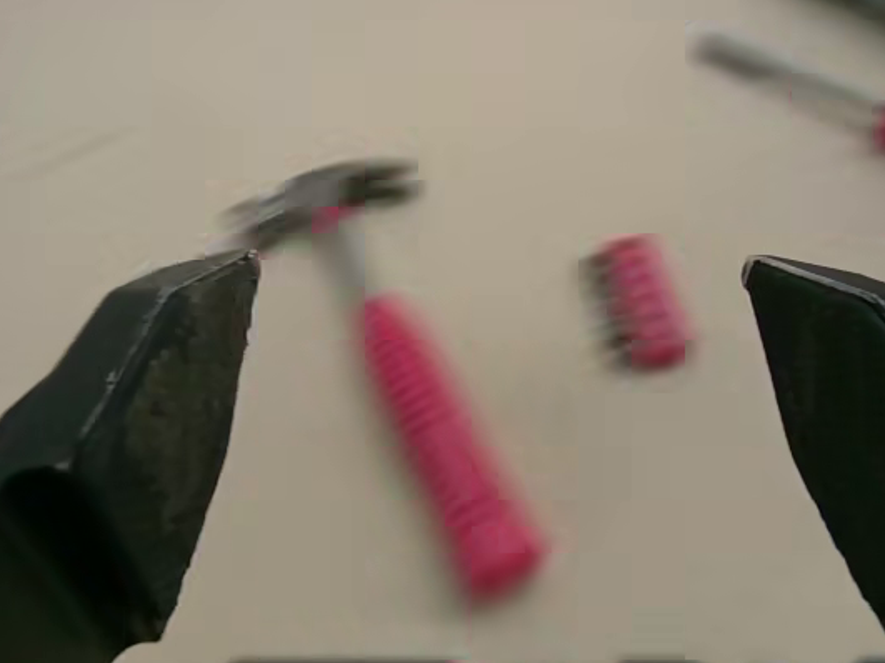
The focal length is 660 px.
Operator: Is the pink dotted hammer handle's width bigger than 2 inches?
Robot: No
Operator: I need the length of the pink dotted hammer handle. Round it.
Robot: 3 inches
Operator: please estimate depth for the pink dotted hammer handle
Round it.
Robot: 6 inches
